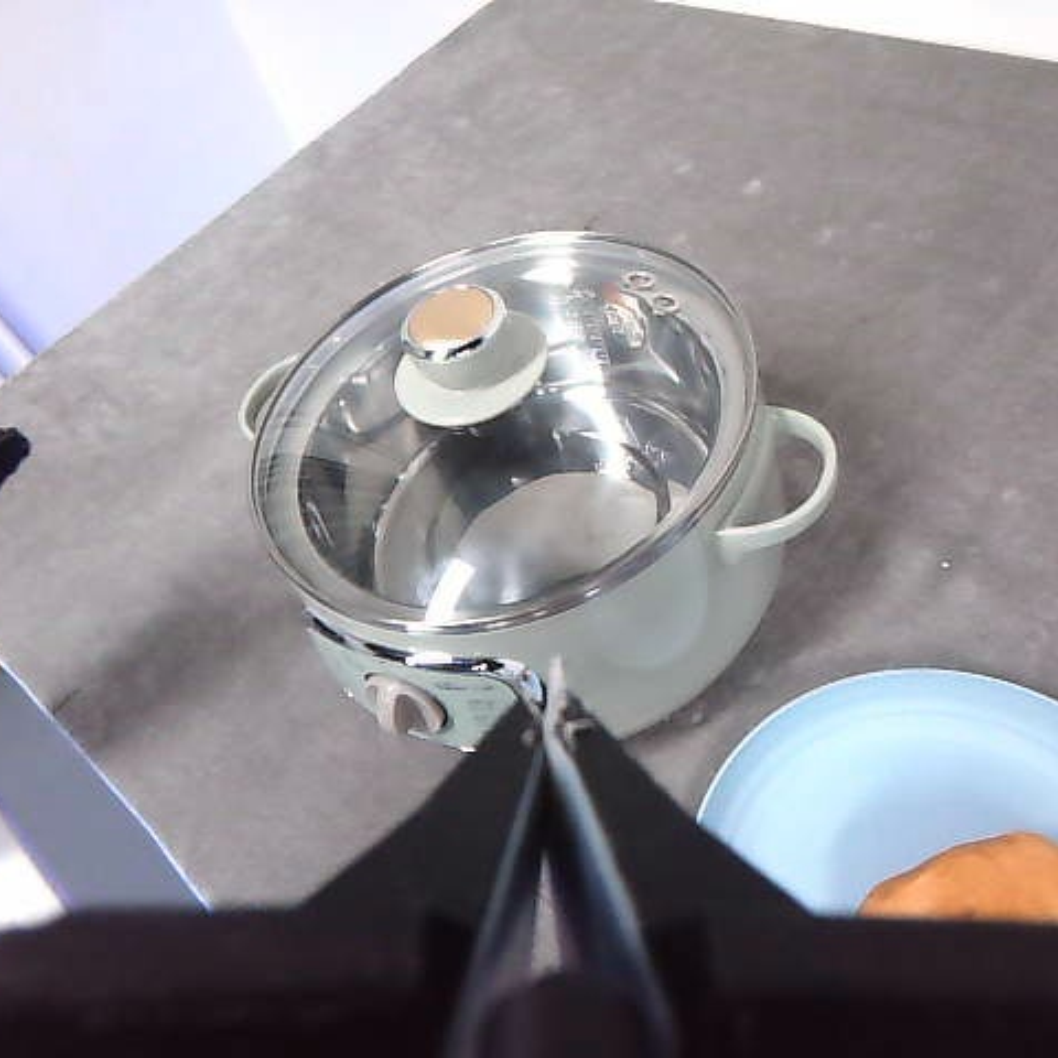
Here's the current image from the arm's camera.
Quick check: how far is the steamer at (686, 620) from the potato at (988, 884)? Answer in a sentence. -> distance from the steamer at (686, 620) to the potato at (988, 884) is roughly 15.1 cm
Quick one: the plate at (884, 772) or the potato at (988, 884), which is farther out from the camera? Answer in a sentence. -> Of the potato at (988, 884) and the plate at (884, 772), the one farther from the camera is the plate.
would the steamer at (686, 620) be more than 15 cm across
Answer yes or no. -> Yes.
